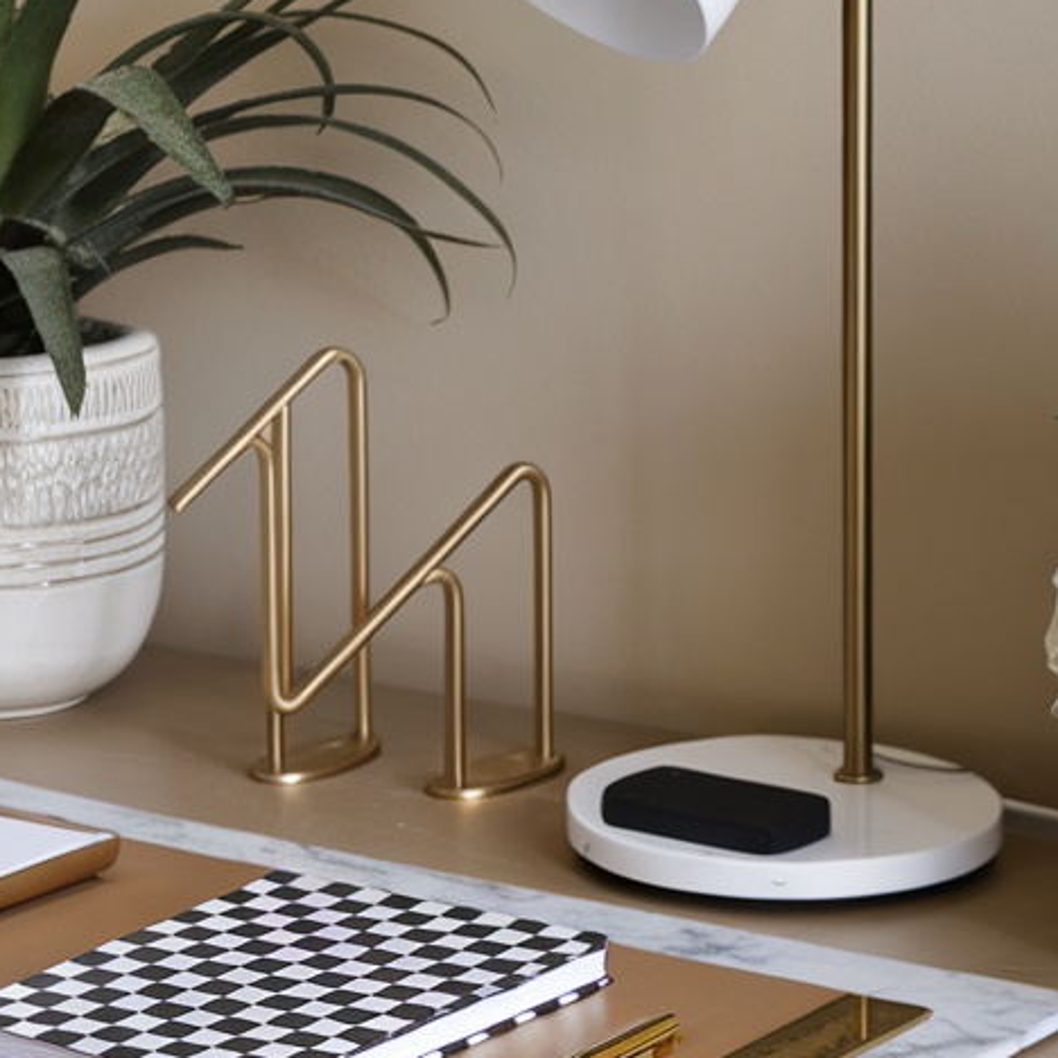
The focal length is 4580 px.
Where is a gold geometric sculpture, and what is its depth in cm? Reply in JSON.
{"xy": [383, 611], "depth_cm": 162.0}
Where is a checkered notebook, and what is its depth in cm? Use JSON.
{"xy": [272, 998], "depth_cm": 138.8}
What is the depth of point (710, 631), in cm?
173.4
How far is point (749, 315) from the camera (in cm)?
170.9
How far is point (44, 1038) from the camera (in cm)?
135.7
